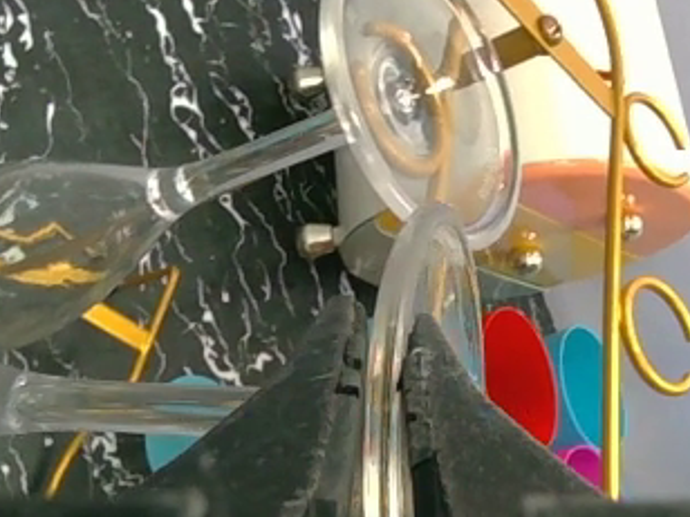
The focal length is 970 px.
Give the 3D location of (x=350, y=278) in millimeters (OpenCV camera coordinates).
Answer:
(5, 14, 715)

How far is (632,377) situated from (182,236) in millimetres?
556

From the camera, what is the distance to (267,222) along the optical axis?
0.666 meters

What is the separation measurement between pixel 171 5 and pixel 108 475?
0.309 m

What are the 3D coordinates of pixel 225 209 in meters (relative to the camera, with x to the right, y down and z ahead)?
(-0.077, -0.033, 0.636)

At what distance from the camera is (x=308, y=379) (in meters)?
0.107

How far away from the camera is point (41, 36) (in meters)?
0.558

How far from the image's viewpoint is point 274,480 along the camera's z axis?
80 millimetres

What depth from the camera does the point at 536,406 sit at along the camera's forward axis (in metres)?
0.573

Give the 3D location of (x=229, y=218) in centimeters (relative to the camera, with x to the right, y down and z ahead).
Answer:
(-7.4, -2.7, 63.8)

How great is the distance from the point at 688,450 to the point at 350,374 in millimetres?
931

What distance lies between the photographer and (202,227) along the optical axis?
617mm

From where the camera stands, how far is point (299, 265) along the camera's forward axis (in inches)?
26.82

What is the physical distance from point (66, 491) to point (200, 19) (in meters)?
0.328

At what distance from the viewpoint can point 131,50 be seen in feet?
1.992

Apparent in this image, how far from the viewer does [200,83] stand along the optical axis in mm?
648

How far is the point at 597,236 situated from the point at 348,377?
55.2 centimetres
